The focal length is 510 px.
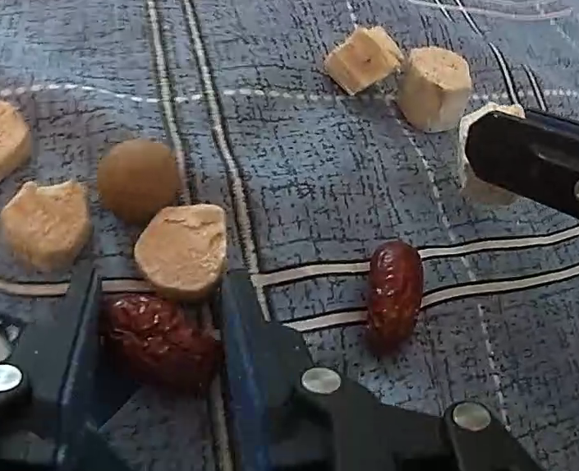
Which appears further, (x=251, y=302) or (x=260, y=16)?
(x=260, y=16)

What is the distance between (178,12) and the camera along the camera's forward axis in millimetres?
183

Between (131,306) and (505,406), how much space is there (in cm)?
11.0

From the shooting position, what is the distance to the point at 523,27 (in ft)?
0.820

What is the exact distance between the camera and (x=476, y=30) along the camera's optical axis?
0.768 ft

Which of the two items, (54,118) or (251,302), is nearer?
(251,302)

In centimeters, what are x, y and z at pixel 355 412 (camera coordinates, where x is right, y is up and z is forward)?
(1.2, -2.8, 7.8)

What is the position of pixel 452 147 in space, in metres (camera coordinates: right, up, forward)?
(0.062, 0.030, 0.181)

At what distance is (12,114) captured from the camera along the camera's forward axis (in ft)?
0.417

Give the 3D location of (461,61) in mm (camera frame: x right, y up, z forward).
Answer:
(67, 61, 174)

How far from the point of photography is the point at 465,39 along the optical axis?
0.218 metres

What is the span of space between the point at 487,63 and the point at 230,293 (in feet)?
0.561

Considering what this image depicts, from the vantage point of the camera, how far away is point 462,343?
14.1cm

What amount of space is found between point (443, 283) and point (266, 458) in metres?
0.093

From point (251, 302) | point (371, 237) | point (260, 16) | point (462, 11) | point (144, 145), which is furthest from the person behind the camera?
point (462, 11)

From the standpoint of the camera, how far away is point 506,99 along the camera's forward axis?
0.674ft

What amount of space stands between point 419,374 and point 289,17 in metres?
0.144

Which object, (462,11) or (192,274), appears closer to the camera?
(192,274)

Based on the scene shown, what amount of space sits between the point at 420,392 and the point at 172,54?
0.456 feet

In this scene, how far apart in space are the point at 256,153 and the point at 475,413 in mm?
104

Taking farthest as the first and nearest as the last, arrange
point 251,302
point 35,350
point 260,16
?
point 260,16 → point 251,302 → point 35,350

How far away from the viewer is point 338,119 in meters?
0.173

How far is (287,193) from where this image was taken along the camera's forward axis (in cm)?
15.0
